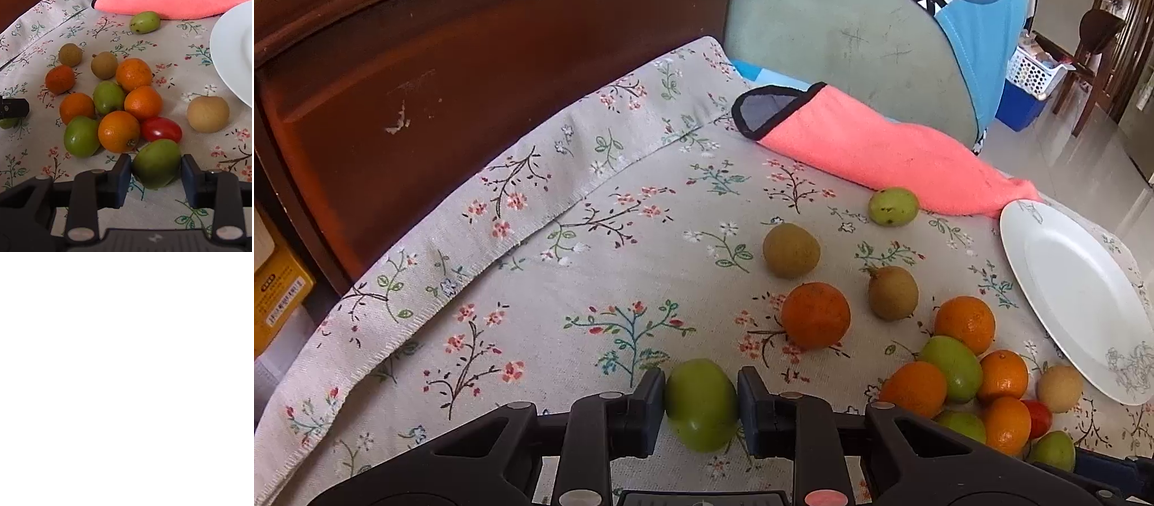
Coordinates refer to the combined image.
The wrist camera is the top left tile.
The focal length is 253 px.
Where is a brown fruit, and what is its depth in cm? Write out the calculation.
Position in the image: (208, 114)
Opposite edges: (186, 114), (229, 115)
Apparent size = √((229 − 186)² + (115 − 114)²) = 43 px
Actual size ≈ 3.1 cm
Distance from the camera = focal length × actual size ÷ apparent size = 253 × 3.1 ÷ 43 = 18.2 cm
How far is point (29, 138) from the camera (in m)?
0.22
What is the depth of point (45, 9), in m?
0.38
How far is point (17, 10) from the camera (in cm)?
36.3
